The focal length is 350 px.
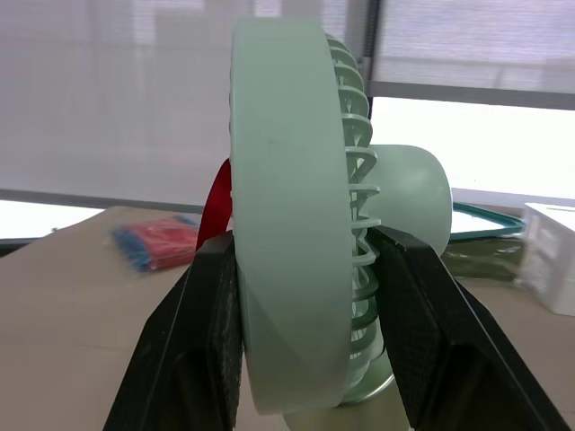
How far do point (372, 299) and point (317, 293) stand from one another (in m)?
0.024

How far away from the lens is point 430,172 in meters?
0.120

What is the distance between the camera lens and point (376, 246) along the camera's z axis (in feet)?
0.283

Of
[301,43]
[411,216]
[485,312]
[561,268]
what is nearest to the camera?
[485,312]

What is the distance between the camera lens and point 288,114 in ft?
0.248

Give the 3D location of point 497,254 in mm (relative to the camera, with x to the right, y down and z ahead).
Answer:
(264, 55, 445)

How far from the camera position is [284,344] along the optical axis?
0.072 m

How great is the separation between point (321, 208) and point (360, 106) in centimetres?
3.7

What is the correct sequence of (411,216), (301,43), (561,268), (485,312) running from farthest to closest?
(561,268) > (411,216) > (301,43) > (485,312)

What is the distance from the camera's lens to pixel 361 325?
3.27 inches

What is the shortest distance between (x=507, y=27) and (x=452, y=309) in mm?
817

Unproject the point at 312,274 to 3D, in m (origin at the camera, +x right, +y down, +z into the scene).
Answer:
(0.004, 0.012, 0.069)

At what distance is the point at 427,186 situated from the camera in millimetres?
117

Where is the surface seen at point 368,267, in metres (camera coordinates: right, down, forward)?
(0.020, 0.014, 0.088)

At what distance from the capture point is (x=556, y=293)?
401 millimetres

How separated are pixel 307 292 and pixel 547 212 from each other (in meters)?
0.506

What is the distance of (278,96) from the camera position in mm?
77

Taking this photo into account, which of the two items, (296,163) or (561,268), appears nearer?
(296,163)

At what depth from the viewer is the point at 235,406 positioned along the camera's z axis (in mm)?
71

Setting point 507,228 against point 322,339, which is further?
point 507,228

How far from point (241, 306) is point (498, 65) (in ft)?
2.683

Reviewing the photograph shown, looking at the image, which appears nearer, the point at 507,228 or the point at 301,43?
the point at 301,43

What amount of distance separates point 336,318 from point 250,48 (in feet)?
0.214
